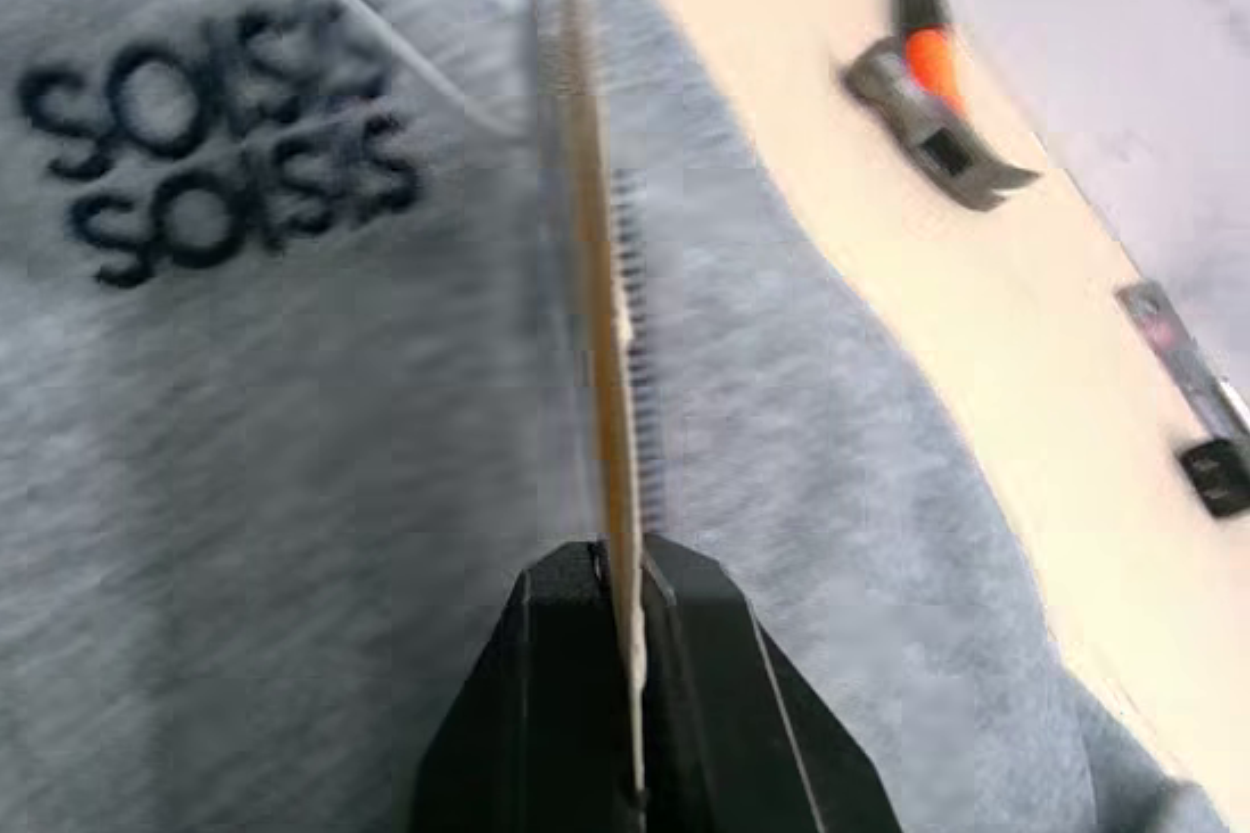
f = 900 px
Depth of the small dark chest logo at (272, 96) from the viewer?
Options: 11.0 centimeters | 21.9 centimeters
11.0 centimeters
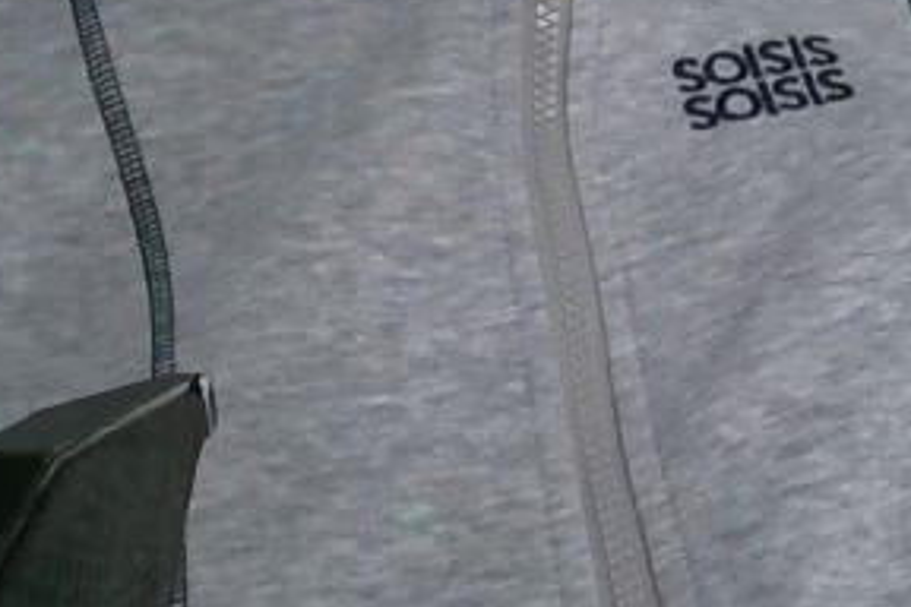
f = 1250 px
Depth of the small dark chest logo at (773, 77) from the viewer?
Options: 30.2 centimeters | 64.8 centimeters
30.2 centimeters
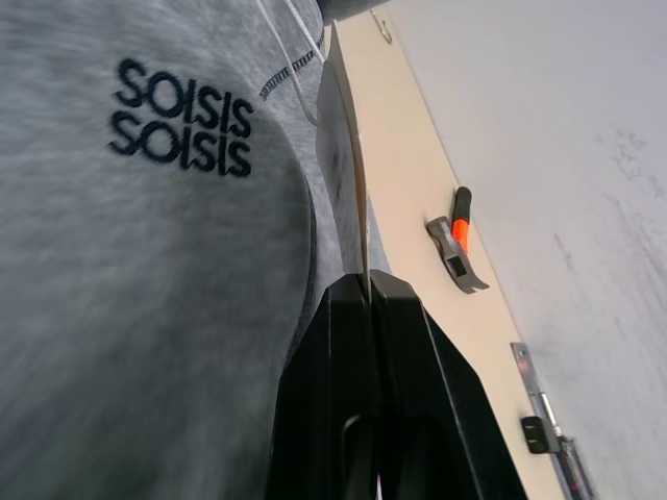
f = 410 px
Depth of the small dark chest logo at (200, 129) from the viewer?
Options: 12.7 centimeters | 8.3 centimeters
12.7 centimeters
